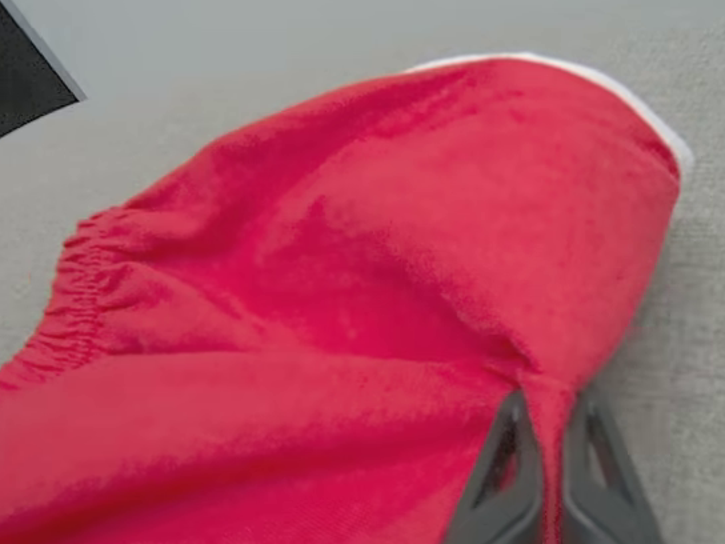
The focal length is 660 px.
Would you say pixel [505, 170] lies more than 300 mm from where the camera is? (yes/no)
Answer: No
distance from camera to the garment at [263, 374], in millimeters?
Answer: About 133 mm
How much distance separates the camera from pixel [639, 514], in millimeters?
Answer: About 67 mm
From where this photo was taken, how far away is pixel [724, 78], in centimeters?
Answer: About 19.8 cm
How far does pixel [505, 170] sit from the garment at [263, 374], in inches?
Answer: About 2.4 in
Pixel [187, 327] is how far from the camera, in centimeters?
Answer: About 15.4 cm
